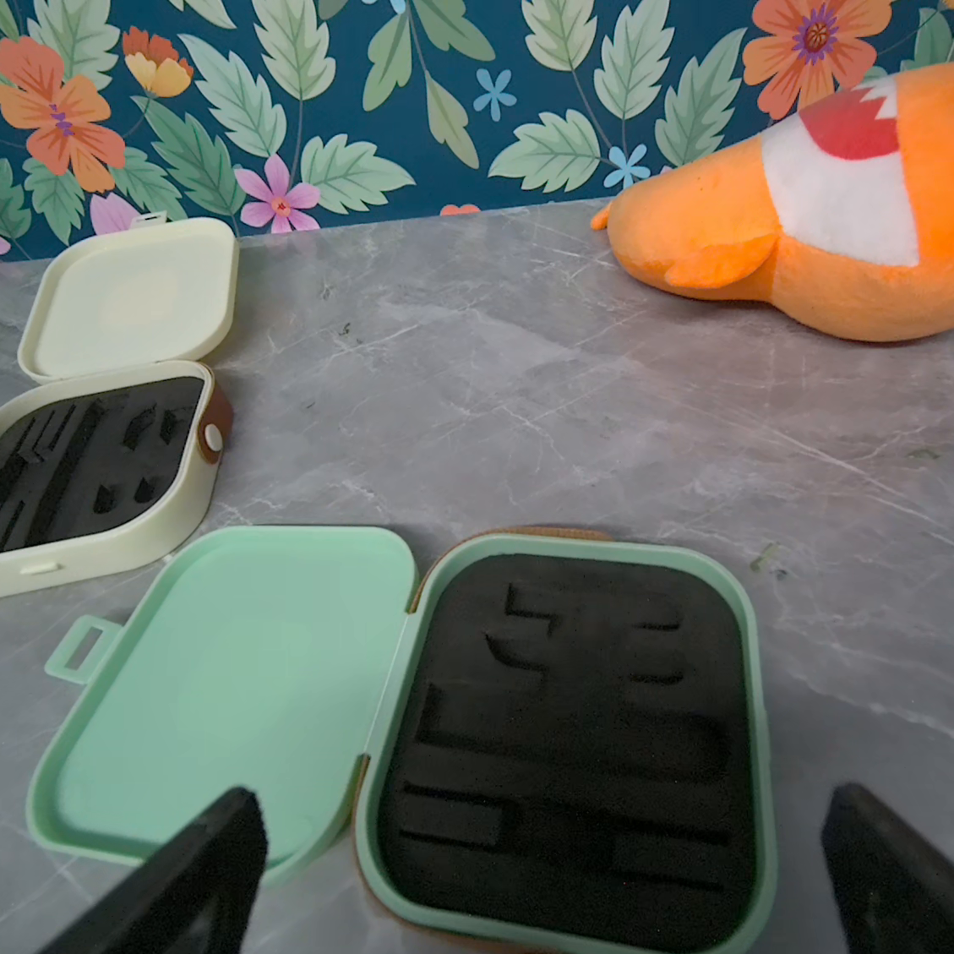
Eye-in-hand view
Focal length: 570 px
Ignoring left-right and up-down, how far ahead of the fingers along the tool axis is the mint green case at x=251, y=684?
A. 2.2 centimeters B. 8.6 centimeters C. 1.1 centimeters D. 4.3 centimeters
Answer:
B.
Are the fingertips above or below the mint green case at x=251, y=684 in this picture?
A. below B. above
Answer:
A.
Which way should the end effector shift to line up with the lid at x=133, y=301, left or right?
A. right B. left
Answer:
B.
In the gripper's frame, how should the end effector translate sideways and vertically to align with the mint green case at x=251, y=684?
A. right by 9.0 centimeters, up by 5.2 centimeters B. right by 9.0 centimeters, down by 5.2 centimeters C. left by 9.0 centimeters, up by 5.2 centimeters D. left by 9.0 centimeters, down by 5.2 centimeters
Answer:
D.
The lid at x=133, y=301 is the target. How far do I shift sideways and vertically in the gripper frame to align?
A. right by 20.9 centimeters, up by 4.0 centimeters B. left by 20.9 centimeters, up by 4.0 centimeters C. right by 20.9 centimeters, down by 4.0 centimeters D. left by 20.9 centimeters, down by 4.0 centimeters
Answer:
B.
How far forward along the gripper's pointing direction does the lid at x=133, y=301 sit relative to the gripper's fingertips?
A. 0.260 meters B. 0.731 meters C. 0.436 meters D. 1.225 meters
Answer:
A.
